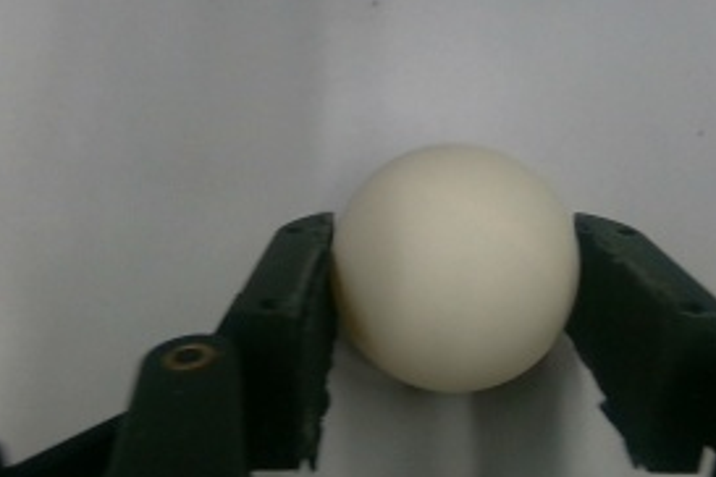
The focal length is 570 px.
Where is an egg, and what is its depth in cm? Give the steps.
Position in the image: (455, 242)
Opposite edges: (456, 145), (456, 391)
Size in pixels = 391 − 145 = 246 px
True size ≈ 3.6 cm
Depth = focal length × true size / size in pixels = 570 × 3.6 / 246 = 8.3 cm
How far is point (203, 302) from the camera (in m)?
0.112
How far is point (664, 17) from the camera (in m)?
0.131
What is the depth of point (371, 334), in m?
0.081
